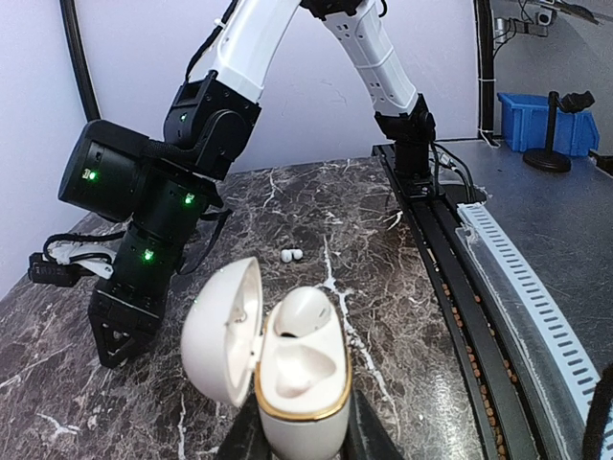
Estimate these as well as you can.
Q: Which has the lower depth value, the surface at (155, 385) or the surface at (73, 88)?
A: the surface at (155, 385)
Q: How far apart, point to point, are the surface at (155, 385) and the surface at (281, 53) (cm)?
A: about 69.3cm
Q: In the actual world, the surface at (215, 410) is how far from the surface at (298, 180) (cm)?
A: about 47.7cm
